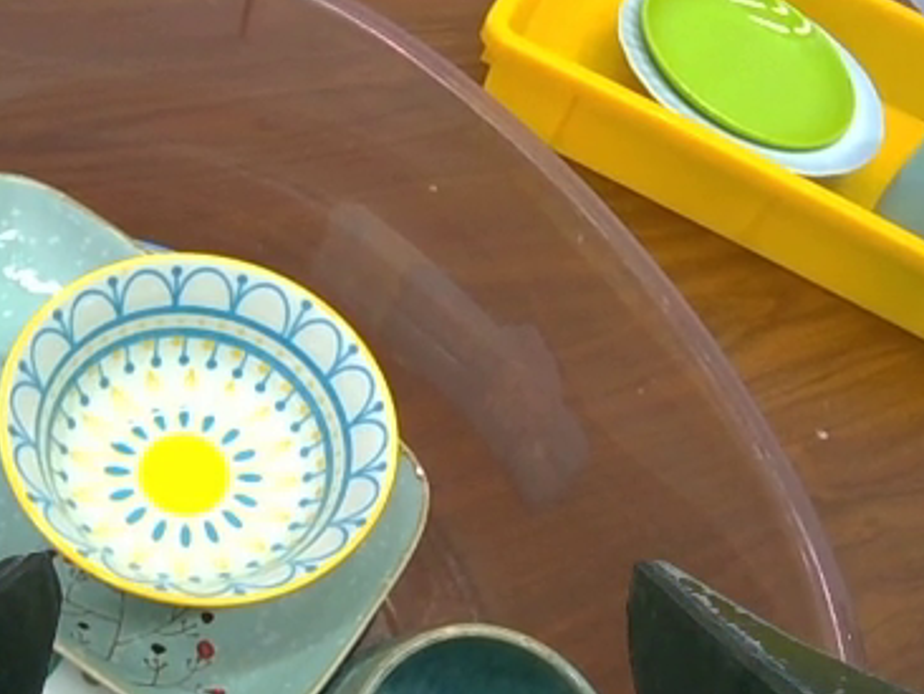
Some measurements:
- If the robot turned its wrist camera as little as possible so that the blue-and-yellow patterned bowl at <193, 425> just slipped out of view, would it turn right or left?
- Right
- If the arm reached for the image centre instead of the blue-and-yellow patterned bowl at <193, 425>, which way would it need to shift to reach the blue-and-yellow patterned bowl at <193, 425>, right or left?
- Left
